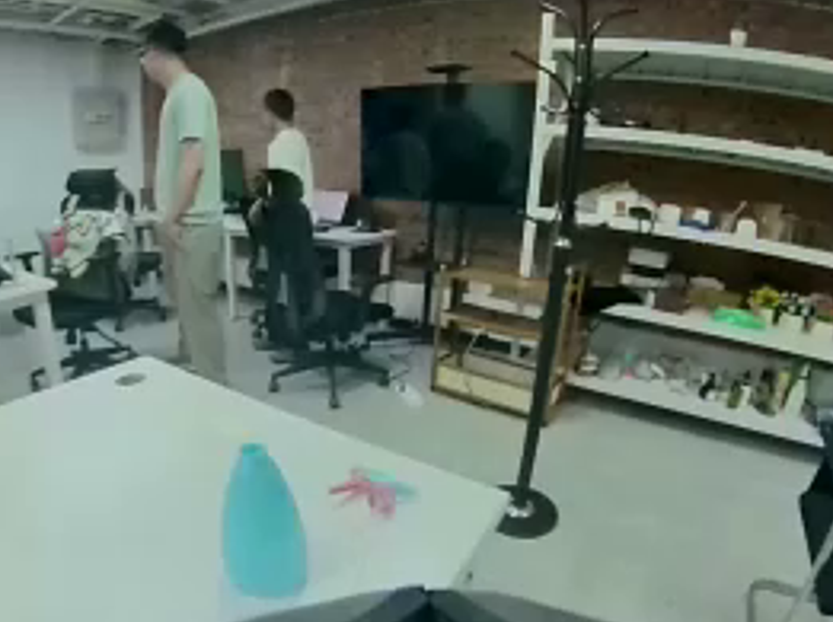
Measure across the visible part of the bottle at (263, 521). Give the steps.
Physical size ≈ 7.3 cm
Edge pixels: (221, 521), (301, 521)
Size in pixels = 301 - 221 = 80 px
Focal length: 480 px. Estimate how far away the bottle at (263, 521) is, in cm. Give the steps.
Depth = focal length * physical size / size in pixels = 480 * 7.3 / 80 = 43.8 cm
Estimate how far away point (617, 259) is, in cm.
267.3
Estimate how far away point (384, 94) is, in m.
2.836
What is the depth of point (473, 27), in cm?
284.0
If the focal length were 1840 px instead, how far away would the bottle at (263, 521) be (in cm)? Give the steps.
Depth = focal length * physical size / size in pixels = 1840 * 7.3 / 80 = 167.9 cm
